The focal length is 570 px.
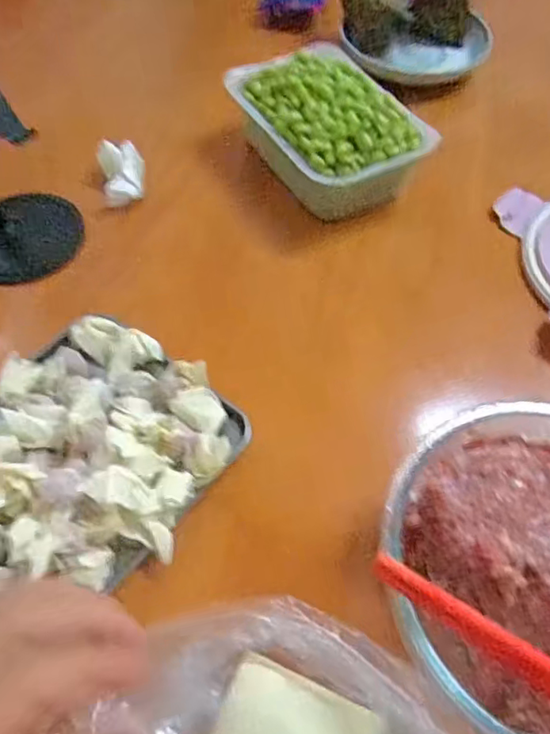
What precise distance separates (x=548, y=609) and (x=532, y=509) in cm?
4.7

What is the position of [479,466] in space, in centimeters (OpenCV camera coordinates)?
(10.9, 5.3, 30.1)

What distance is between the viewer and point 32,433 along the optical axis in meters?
0.333

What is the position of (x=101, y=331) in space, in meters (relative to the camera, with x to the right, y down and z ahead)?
(-0.120, -0.024, 0.392)

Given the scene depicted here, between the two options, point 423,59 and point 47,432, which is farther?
point 423,59

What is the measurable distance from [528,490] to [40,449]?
10.81 inches

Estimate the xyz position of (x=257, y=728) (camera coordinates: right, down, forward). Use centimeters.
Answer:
(-0.8, 17.2, 27.0)

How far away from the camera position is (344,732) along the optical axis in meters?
0.268

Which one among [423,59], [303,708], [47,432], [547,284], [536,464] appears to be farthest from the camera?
[423,59]

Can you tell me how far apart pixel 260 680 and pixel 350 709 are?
0.045m

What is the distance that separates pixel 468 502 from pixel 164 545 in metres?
0.164

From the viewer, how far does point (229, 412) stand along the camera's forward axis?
0.368 meters

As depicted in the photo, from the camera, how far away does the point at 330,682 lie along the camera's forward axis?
0.278 meters

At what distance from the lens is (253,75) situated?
0.498 meters

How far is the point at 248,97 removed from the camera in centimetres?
48.9

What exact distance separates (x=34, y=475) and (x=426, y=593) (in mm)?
223

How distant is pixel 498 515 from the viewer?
0.283 meters

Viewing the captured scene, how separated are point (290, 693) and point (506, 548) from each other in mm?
126

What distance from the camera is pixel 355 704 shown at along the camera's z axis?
273 millimetres

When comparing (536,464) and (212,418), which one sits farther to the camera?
(212,418)

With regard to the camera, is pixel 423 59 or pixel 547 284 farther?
pixel 423 59

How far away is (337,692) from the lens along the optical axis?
0.276 metres

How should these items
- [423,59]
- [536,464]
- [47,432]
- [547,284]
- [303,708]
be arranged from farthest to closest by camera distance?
[423,59] → [547,284] → [47,432] → [536,464] → [303,708]
